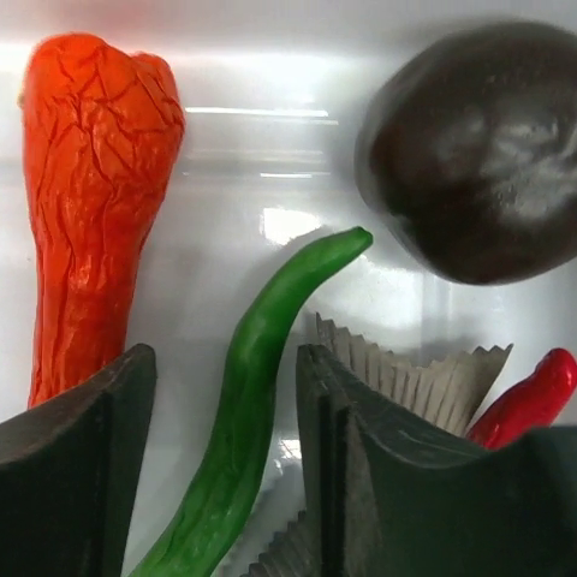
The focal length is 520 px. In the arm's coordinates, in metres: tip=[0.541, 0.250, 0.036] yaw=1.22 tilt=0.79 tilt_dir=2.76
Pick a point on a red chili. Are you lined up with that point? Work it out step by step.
Red chili: at (529, 397)
Where the gripper would land if lowered straight down: (224, 353)
Gap right in the image ~ 0.075 m
Gap up in the image ~ -0.007 m
Image right, in the arm's axes = (cos(yaw), sin(yaw)) = (cos(1.22), sin(1.22)) = (0.344, 0.939)
Image up, in the arm's axes = (-sin(yaw), cos(yaw)) = (-0.939, 0.344)
Move = gap right * image right + gap up * image up = 0.075 * (0.344, 0.939) + (-0.007) * (-0.939, 0.344) = (0.032, 0.068) m
Goal = tip + move = (0.541, 0.250) + (0.032, 0.068) = (0.573, 0.318) m
Length of the move = sqrt(0.032**2 + 0.068**2) = 0.075 m
Lined up (within 0.02 m)? 0.075 >= 0.02, so no
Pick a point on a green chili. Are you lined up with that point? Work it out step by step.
Green chili: at (248, 409)
Where the gripper would land if lowered straight down: (224, 353)
Gap right in the image ~ 0.006 m
Gap up in the image ~ -0.015 m
Image right, in the arm's axes = (cos(yaw), sin(yaw)) = (cos(1.22), sin(1.22)) = (0.344, 0.939)
Image up, in the arm's axes = (-sin(yaw), cos(yaw)) = (-0.939, 0.344)
Move = gap right * image right + gap up * image up = 0.006 * (0.344, 0.939) + (-0.015) * (-0.939, 0.344) = (0.016, 0.000) m
Goal = tip + move = (0.541, 0.250) + (0.016, 0.000) = (0.557, 0.250) m
Length of the move = sqrt(0.016**2 + 0.000**2) = 0.016 m
Lined up (within 0.02 m)? 0.016 < 0.02, so yes
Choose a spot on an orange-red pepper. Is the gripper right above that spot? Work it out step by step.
Orange-red pepper: at (85, 204)
Where the gripper would land if lowered straight down: (224, 353)
Gap right in the image ~ -0.029 m
Gap up in the image ~ 0.039 m
Image right, in the arm's axes = (cos(yaw), sin(yaw)) = (cos(1.22), sin(1.22)) = (0.344, 0.939)
Image up, in the arm's axes = (-sin(yaw), cos(yaw)) = (-0.939, 0.344)
Move = gap right * image right + gap up * image up = -0.029 * (0.344, 0.939) + 0.039 * (-0.939, 0.344) = (-0.047, -0.014) m
Goal = tip + move = (0.541, 0.250) + (-0.047, -0.014) = (0.494, 0.236) m
Length of the move = sqrt((-0.047)**2 + (-0.014)**2) = 0.049 m
Lined up (within 0.02 m)? 0.049 >= 0.02, so no
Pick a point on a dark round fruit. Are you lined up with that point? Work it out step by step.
Dark round fruit: at (500, 150)
Where the gripper would land if lowered straight down: (224, 353)
Gap right in the image ~ 0.057 m
Gap up in the image ~ 0.050 m
Image right, in the arm's axes = (cos(yaw), sin(yaw)) = (cos(1.22), sin(1.22)) = (0.344, 0.939)
Image up, in the arm's axes = (-sin(yaw), cos(yaw)) = (-0.939, 0.344)
Move = gap right * image right + gap up * image up = 0.057 * (0.344, 0.939) + 0.050 * (-0.939, 0.344) = (-0.027, 0.071) m
Goal = tip + move = (0.541, 0.250) + (-0.027, 0.071) = (0.514, 0.321) m
Length of the move = sqrt((-0.027)**2 + 0.071**2) = 0.076 m
Lined up (within 0.02 m)? 0.076 >= 0.02, so no
